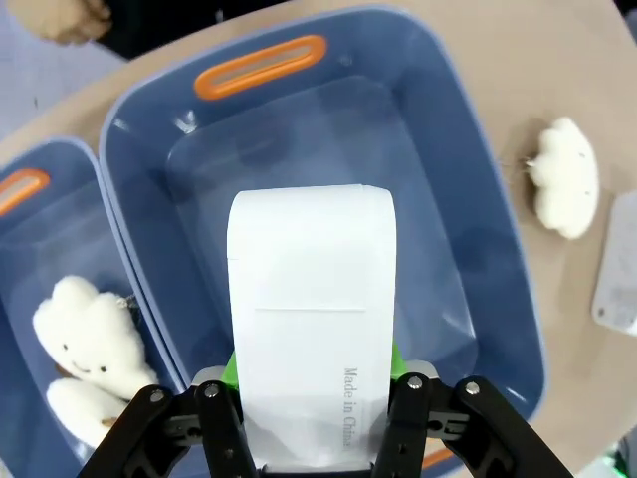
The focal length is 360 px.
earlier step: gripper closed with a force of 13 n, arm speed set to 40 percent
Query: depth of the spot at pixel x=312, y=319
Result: It's about 96 mm away.
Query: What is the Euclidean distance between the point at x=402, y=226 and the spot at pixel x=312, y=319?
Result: Around 184 mm, point to point.
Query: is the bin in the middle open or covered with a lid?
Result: it's open, with no lid on it.
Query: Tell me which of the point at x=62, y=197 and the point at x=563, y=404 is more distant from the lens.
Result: Probably the point at x=563, y=404.
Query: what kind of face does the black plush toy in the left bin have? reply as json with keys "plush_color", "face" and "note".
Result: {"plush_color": "white", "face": "smiling", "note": "the plush toy in the left bin is white, not black"}
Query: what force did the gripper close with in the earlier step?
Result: 13 n
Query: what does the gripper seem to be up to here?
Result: it seems to be moving a held object into or out of one of the bins, maybe as part of sorting things.
